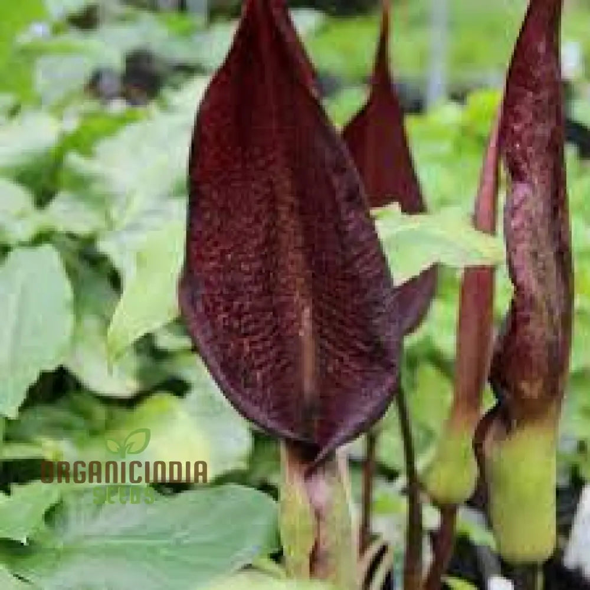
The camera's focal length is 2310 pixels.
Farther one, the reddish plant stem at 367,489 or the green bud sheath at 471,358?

reddish plant stem

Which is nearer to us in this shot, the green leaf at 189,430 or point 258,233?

point 258,233

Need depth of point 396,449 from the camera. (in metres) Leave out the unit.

1.5

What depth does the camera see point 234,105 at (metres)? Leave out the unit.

1.0

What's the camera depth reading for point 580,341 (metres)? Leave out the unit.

1.6

